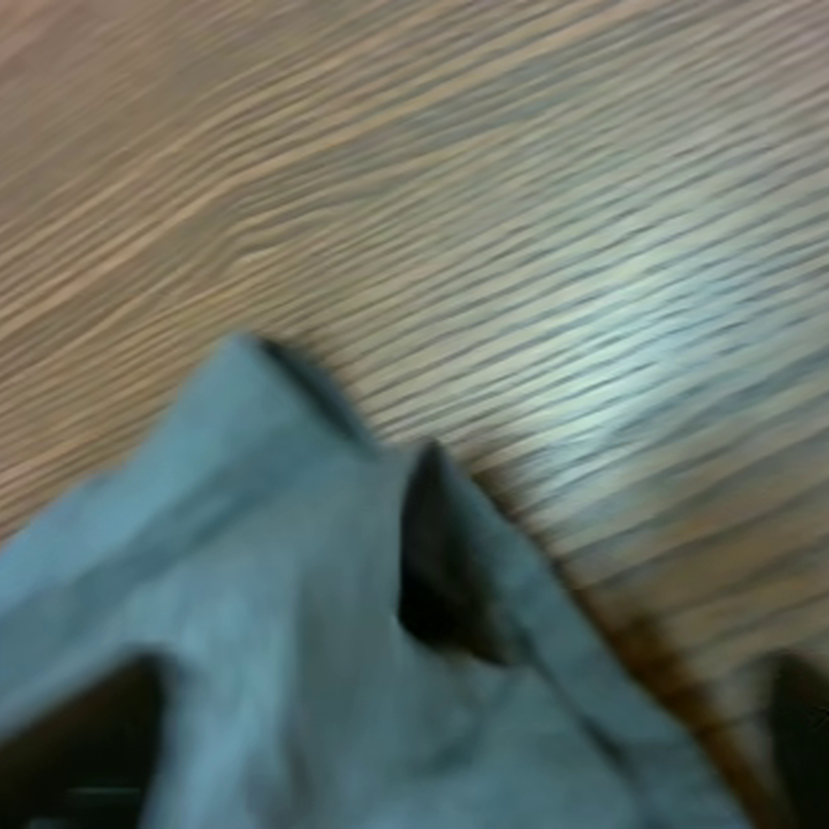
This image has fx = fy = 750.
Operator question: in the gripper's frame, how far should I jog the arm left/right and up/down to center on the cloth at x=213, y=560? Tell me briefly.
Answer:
Shift 7.0 cm left and 5.1 cm down.
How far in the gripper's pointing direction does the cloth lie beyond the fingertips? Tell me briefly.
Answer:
It's 9.7 cm.
